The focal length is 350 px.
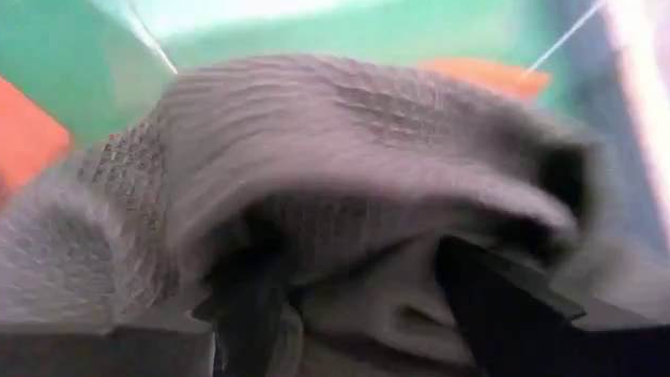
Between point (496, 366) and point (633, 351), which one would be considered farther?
point (496, 366)

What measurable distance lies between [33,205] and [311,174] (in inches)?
3.28

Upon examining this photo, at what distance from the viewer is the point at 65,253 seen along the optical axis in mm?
96

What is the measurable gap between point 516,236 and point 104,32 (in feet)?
0.765

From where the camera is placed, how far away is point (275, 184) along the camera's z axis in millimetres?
81

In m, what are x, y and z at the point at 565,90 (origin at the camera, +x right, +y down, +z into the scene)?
(0.130, -0.055, 0.194)

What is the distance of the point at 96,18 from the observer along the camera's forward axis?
7.80 inches

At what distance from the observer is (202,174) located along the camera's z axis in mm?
86

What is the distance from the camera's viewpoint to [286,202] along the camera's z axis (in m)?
0.087

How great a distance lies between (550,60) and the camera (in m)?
0.197

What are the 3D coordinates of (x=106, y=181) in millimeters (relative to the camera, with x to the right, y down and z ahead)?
(-66, -2, 100)

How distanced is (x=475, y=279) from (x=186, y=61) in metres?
0.187

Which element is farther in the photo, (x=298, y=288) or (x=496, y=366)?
(x=298, y=288)

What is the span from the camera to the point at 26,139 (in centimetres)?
18.4

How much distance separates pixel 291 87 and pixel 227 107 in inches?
0.68

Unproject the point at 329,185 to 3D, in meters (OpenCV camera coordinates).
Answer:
(-0.001, -0.001, 0.083)

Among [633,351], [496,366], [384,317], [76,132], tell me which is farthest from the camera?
[76,132]

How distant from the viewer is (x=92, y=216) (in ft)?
0.312

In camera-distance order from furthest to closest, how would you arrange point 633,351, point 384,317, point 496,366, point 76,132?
point 76,132, point 384,317, point 496,366, point 633,351

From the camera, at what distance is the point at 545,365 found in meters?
0.061

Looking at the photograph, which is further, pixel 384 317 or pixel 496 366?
pixel 384 317

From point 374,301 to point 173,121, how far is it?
75 millimetres

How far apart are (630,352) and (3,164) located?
0.251 m
